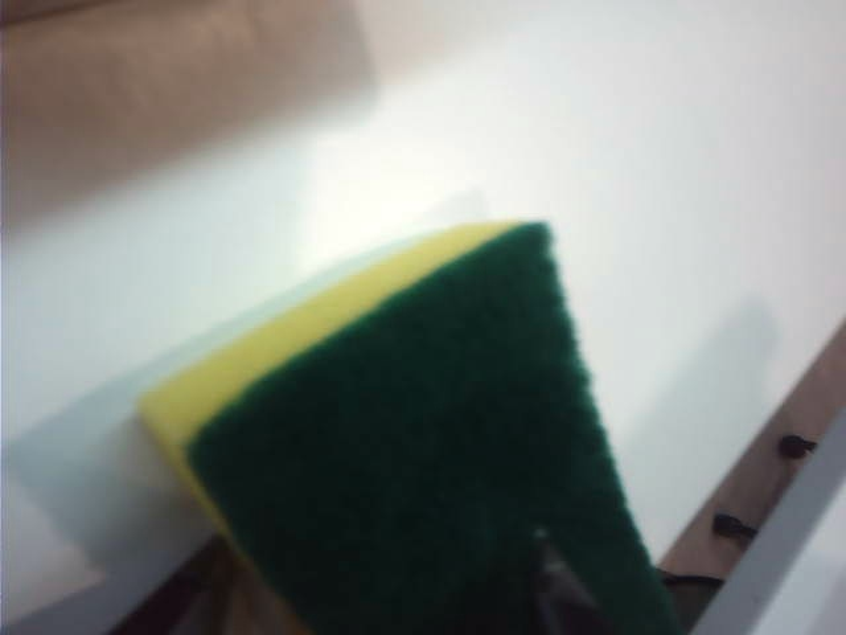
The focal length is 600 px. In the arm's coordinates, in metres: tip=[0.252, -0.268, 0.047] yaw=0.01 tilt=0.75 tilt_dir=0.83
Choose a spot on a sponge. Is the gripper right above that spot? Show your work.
Sponge: pixel (423, 438)
Where the gripper would land: (362, 550)
Gap right in the image ~ 0.011 m
Gap up in the image ~ 0.017 m
Image right, in the arm's axes = (cos(yaw), sin(yaw)) = (cos(0.01), sin(0.01)) = (1.000, 0.010)
Image up, in the arm's axes = (-sin(yaw), cos(yaw)) = (-0.010, 1.000)
Move = gap right * image right + gap up * image up = 0.011 * (1.000, 0.010) + 0.017 * (-0.010, 1.000) = (0.011, 0.017) m
Target = tip + move = (0.252, -0.268) + (0.011, 0.017) = (0.263, -0.251) m
Distance to move = sqrt(0.011**2 + 0.017**2) = 0.02025 m
Lined up (within 0.02 m)? 0.02025 >= 0.02, so no
